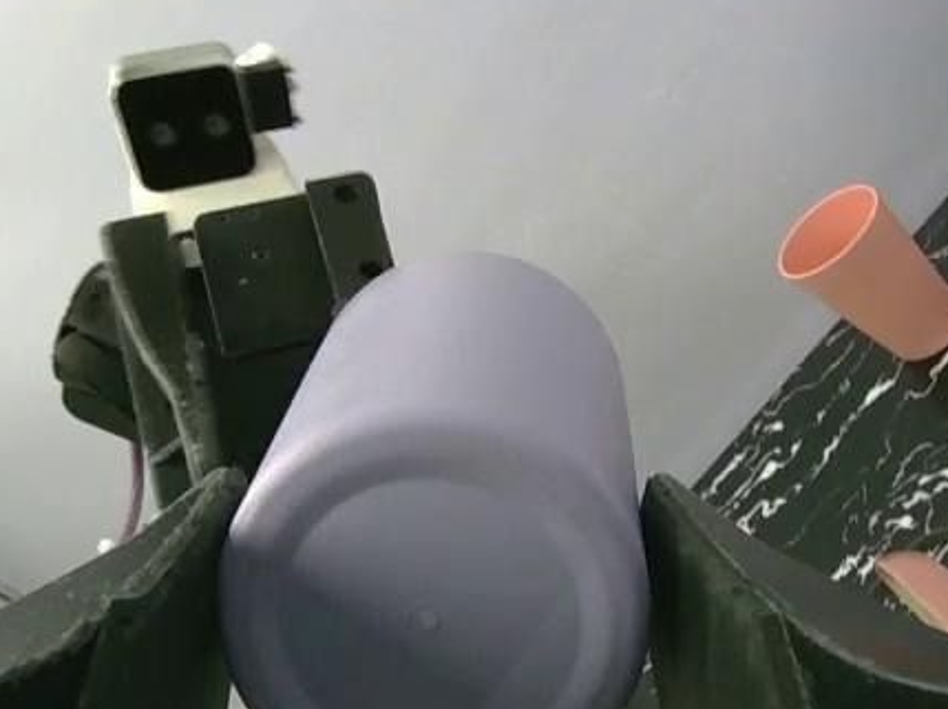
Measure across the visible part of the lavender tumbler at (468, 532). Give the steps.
Real size ≈ 5.3 cm
Edge pixels: (230, 532), (639, 532)
Apparent size = 639 - 230 = 409 px
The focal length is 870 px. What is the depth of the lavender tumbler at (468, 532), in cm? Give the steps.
Distance = focal length * real size / apparent size = 870 * 5.3 / 409 = 11.3 cm
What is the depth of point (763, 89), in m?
0.745
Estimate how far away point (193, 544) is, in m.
0.108
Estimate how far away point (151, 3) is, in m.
0.673
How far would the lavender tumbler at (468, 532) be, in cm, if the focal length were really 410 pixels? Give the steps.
Distance = focal length * real size / apparent size = 410 * 5.3 / 409 = 5.3 cm
